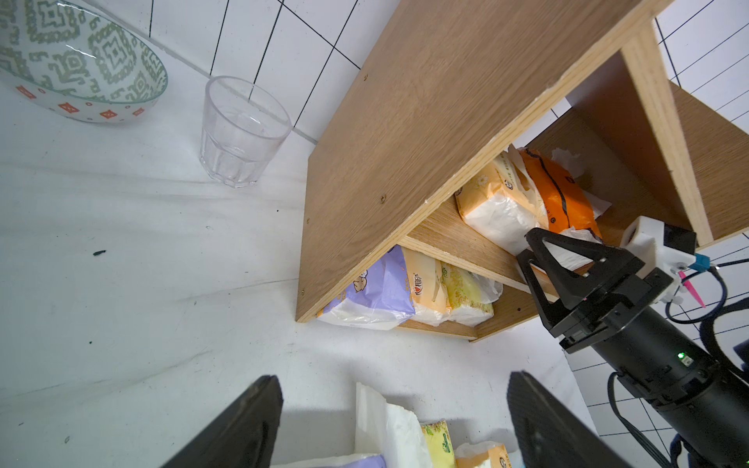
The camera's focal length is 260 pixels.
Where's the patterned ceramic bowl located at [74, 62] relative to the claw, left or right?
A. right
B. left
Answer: B. left
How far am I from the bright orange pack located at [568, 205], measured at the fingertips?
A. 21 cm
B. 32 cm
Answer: B. 32 cm
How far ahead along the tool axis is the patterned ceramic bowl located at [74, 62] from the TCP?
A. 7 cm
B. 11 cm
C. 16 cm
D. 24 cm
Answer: D. 24 cm
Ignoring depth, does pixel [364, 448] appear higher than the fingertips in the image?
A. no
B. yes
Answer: A. no
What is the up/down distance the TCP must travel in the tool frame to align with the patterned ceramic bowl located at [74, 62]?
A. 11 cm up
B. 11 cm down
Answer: A. 11 cm up
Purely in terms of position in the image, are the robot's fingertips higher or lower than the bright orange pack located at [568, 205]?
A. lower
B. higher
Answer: A. lower
